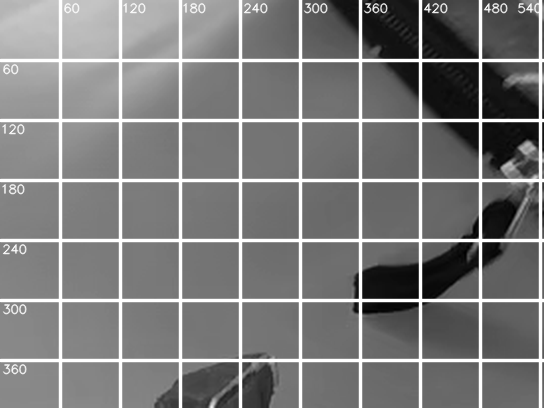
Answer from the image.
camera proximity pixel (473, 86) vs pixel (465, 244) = pixel (473, 86)
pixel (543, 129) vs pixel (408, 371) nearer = pixel (543, 129)
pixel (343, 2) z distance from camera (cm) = 18.1
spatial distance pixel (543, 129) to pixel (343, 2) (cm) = 6.2
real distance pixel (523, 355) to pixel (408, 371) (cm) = 2.5
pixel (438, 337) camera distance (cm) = 17.1
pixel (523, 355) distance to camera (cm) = 16.0
